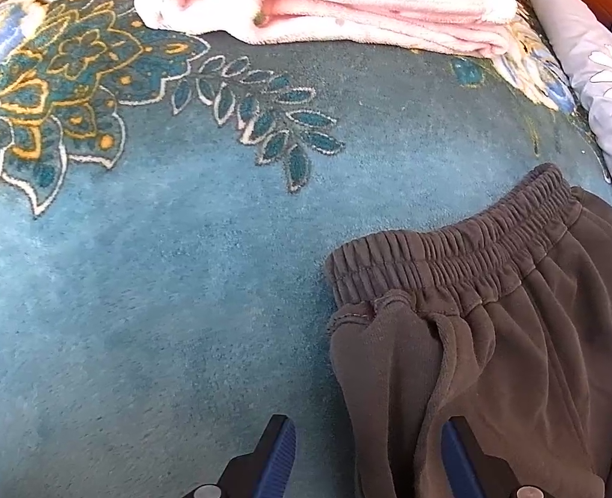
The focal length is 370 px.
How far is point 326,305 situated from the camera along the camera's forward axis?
0.542 ft

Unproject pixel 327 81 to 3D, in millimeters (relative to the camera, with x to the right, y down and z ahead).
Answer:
(10, -106, 215)

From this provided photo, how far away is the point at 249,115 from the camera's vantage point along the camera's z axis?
18.7 centimetres

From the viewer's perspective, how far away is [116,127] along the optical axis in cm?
16.0

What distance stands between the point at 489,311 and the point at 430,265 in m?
0.04

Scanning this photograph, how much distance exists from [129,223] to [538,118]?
365 millimetres

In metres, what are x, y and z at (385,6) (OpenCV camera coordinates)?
(0.045, -0.171, 0.212)

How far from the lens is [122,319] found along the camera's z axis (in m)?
0.14

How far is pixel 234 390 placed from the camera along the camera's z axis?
0.459ft

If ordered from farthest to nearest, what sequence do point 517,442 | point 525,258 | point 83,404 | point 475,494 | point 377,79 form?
point 377,79, point 525,258, point 517,442, point 83,404, point 475,494

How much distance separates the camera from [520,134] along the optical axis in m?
0.28

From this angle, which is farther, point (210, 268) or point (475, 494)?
point (210, 268)

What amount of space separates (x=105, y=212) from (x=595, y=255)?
306 millimetres

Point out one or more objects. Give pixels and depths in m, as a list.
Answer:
- teal floral blanket (118, 275): 0.141 m
- elastic waistband (454, 244): 0.188 m

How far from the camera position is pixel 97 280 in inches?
5.39

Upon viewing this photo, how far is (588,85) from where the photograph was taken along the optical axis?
1.101ft

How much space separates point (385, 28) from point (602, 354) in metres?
0.29

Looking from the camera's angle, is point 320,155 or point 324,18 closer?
point 320,155
